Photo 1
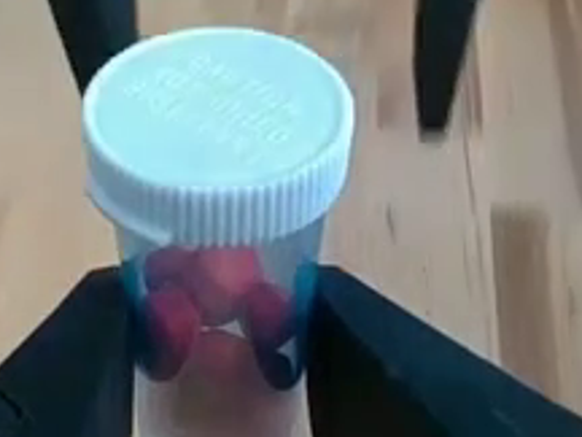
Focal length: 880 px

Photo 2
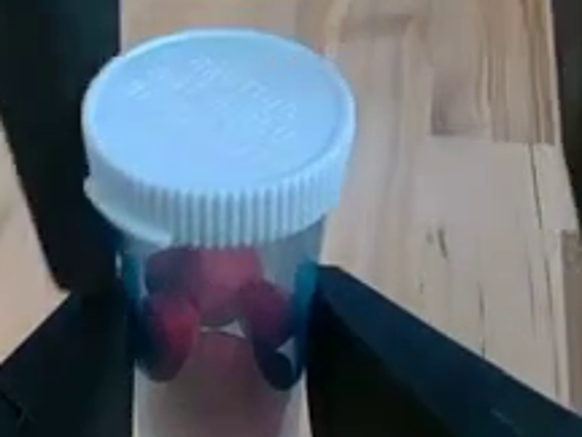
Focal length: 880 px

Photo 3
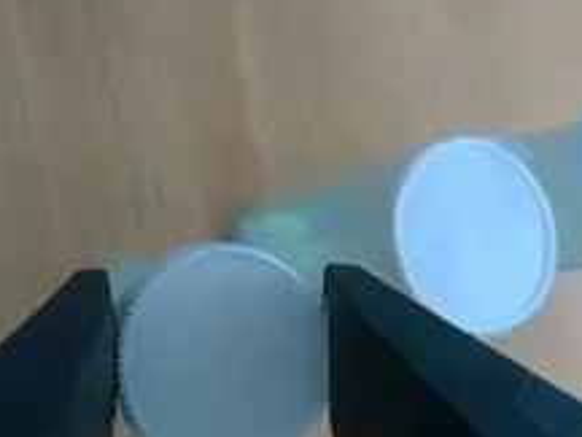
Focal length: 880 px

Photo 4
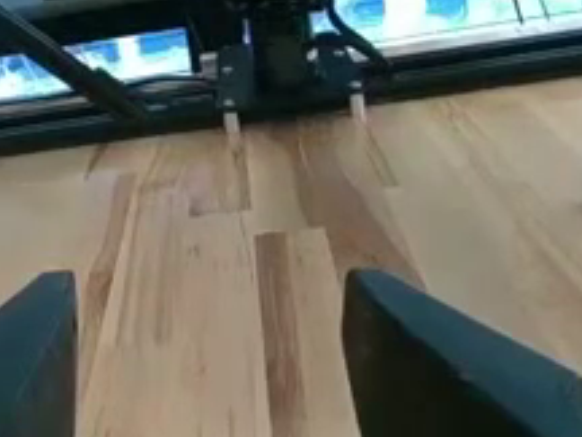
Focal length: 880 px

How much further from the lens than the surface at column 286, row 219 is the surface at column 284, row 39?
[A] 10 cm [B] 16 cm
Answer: [B]
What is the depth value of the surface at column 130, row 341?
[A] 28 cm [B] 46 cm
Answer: [B]
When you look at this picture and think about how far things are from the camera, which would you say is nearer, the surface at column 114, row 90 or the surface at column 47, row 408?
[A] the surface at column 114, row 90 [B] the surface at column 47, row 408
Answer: [B]
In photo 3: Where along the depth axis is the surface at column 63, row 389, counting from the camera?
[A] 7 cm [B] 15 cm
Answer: [A]
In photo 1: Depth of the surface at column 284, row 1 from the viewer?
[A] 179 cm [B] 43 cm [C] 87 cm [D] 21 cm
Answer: [B]
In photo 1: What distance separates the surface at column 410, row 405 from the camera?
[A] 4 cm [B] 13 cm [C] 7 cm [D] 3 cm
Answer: [C]
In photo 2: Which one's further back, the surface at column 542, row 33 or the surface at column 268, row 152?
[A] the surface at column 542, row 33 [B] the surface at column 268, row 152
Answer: [A]
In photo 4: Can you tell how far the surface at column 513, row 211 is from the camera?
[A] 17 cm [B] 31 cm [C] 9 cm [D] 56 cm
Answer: [D]
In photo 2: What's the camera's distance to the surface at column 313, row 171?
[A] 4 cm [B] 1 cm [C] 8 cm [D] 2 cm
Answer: [C]
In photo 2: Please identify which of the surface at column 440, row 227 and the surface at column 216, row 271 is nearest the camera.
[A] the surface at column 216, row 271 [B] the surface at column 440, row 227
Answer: [A]
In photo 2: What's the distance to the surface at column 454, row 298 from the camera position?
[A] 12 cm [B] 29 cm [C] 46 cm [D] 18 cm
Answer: [B]
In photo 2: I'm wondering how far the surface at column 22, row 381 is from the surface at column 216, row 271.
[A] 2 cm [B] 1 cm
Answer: [A]
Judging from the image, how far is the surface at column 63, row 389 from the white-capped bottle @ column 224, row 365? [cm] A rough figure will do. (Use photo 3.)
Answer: 3 cm
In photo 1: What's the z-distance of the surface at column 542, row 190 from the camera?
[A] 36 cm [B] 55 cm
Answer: [A]
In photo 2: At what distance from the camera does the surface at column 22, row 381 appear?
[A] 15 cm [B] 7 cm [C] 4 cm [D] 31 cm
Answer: [B]
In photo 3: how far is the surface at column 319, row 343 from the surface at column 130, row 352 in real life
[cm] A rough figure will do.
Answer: 2 cm
